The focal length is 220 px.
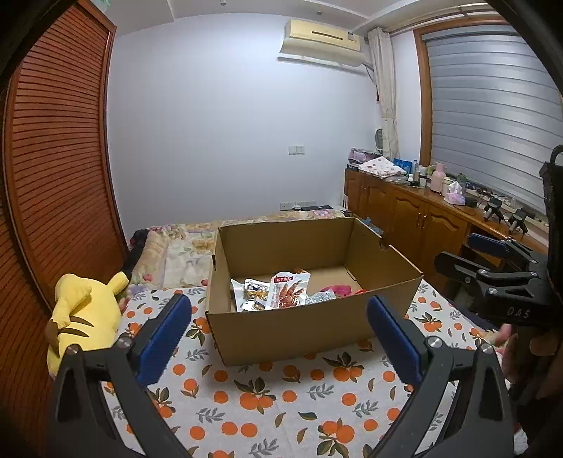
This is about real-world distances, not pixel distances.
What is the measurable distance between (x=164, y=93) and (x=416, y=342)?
7.437 ft

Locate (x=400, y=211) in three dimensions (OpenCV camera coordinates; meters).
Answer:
(0.989, -0.188, 1.573)

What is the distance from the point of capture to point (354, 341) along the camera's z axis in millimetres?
303

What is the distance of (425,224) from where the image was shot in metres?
1.32

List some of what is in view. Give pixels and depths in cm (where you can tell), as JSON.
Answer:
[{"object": "yellow plush toy", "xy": [84, 313]}, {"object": "orange-patterned white cloth", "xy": [267, 398], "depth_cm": 22.7}, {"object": "open brown cardboard box", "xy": [310, 327], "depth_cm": 25.5}]

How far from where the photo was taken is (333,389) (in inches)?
9.28

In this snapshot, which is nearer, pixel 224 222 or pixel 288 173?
pixel 224 222

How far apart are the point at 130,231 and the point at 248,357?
91.35 inches

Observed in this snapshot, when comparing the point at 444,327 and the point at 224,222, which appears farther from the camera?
the point at 224,222

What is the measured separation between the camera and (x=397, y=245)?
1676mm

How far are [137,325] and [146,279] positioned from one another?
50.1cm

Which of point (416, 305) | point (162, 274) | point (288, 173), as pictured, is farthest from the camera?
point (288, 173)

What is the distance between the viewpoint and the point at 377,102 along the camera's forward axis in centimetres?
200.2

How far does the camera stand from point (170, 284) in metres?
0.82

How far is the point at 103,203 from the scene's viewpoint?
33.16 inches

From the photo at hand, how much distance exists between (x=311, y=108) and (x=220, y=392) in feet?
7.55

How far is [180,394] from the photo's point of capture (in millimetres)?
216

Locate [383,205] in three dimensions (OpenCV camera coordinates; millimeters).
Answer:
(934, -255, 1788)
